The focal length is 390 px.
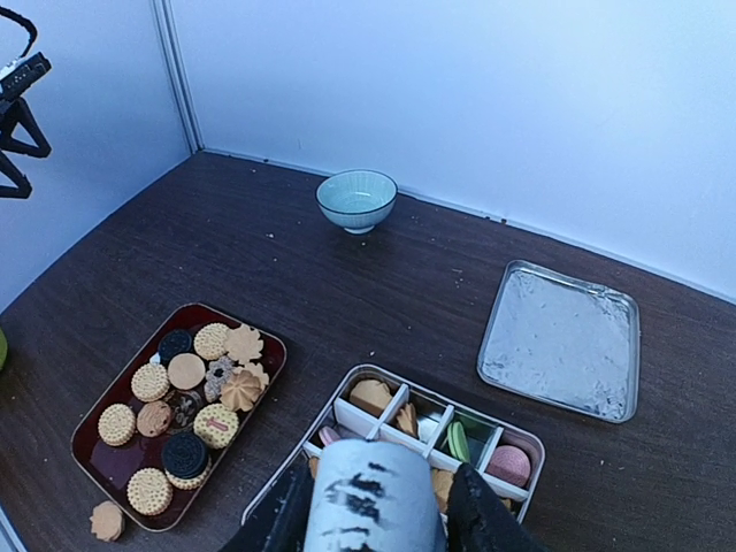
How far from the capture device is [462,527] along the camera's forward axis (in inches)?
2.91

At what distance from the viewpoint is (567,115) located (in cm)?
44.4

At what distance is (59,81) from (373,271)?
65.5 centimetres

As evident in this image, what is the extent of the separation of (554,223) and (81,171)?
0.853 metres

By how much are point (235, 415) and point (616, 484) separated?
1.239 ft

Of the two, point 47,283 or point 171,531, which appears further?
point 47,283

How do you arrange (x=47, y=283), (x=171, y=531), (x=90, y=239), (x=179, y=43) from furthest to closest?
(x=179, y=43)
(x=90, y=239)
(x=47, y=283)
(x=171, y=531)

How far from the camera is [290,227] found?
1.880ft

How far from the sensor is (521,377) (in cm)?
37.5

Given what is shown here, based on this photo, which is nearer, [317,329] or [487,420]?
[487,420]

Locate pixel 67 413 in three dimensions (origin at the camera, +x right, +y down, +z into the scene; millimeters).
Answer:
(-363, 166, 342)

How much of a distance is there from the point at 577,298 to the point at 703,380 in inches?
8.03

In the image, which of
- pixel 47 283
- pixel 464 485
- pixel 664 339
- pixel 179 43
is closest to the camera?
pixel 464 485

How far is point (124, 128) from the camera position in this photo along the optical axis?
646 mm

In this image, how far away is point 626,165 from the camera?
0.441m

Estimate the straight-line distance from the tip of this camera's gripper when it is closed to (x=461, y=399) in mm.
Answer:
296

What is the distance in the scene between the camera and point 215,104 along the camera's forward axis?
72.6 centimetres

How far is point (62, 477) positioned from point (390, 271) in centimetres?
47.0

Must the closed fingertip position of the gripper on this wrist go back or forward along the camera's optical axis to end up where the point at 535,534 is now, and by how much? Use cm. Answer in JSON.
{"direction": "forward", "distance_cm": 17.2}

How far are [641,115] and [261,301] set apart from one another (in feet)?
1.775

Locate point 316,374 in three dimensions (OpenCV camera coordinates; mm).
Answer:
(-59, 105, 393)

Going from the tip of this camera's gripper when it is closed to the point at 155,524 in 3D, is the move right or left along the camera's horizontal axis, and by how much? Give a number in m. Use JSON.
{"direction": "left", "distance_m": 0.197}

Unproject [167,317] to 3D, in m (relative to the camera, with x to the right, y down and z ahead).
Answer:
(-0.264, 0.057, 0.450)

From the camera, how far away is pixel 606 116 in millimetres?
417

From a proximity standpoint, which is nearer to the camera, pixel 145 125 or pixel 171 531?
pixel 171 531

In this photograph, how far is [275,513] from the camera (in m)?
0.067

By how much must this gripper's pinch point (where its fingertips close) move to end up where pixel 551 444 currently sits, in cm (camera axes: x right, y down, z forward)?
(16.9, 11.0, 23.1)
